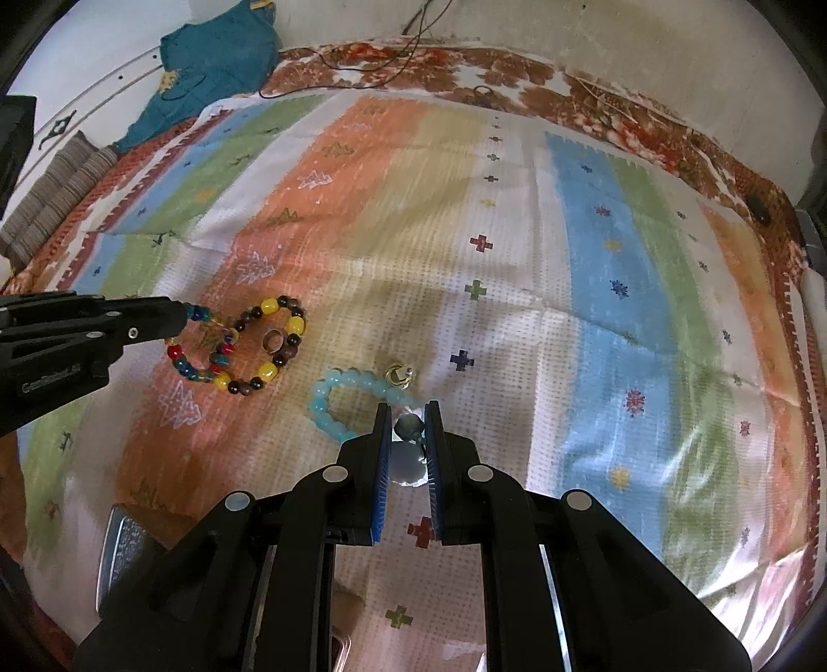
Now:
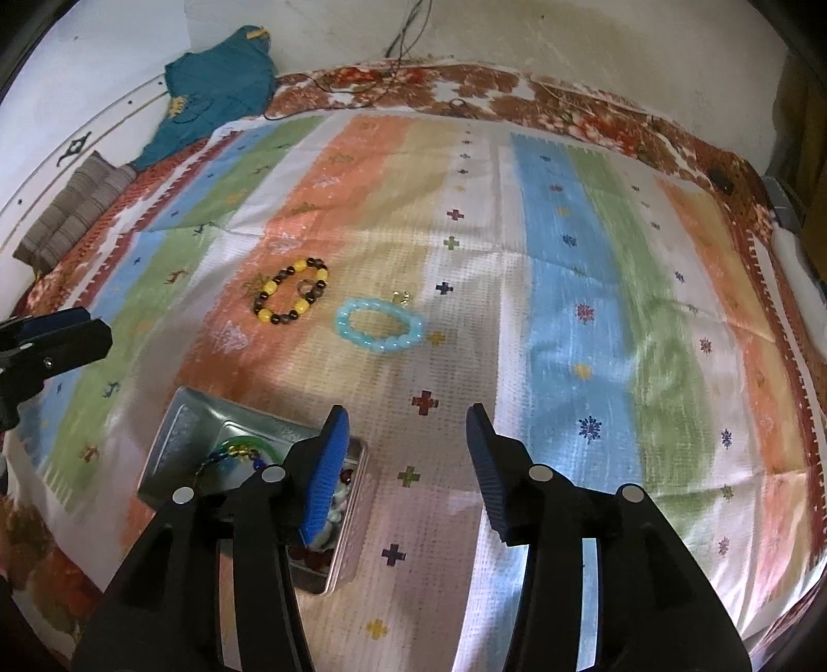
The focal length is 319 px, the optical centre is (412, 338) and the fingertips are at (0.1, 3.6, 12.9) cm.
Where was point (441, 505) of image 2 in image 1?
[435, 651]
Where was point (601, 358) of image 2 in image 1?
[644, 460]
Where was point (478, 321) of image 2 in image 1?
[505, 417]
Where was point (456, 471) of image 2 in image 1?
[455, 620]
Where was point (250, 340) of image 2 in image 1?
[203, 414]
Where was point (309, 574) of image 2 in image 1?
out of view
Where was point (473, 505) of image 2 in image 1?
[471, 652]
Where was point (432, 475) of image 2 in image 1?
[427, 621]
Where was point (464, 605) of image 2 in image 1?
out of view
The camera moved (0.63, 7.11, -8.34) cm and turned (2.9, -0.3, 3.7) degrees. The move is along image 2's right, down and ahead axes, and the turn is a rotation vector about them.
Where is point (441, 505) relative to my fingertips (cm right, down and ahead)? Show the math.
Match in image 1: (435, 651)
Lens distortion: too large to triangulate
Depth ≈ 18.8 cm
Right of the camera ≈ 1.9 cm
Down from the camera ≈ 10.9 cm
Offset = (right, down, depth) - fingertips = (1.9, 10.9, 18.8) - (0.1, 3.6, 12.9) = (1.8, 7.3, 5.9) cm
If I closed now, would that point be between the fingertips? no
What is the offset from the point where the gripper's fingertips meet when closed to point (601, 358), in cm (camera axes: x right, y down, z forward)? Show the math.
Match in image 1: (644, 460)
Lens distortion: too large to triangulate
Depth ≈ 25.7 cm
Right of the camera ≈ 17.5 cm
Down from the camera ≈ 1.9 cm
Offset = (right, down, depth) - fingertips = (17.5, 1.9, 25.7) - (0.1, 3.6, 12.9) = (17.4, -1.7, 12.8) cm
If I closed now, would that point be between the fingertips? no
